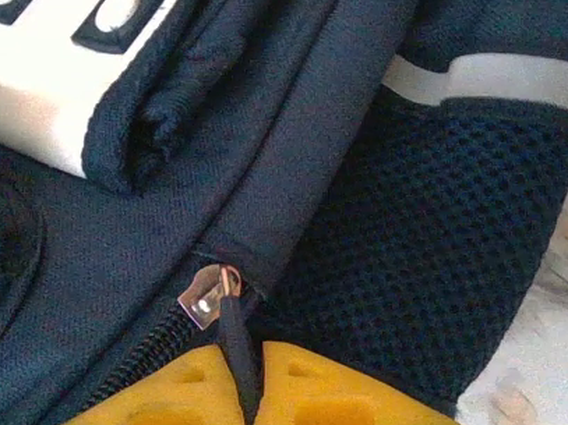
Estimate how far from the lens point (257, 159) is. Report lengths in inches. Roughly 4.8 in.
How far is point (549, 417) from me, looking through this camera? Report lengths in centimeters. Roughly 17.6 cm.
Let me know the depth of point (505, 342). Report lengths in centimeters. Roughly 18.3 cm.
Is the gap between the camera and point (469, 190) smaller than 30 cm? Yes.
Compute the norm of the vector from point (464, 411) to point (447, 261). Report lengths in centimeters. Roughly 7.8 cm.
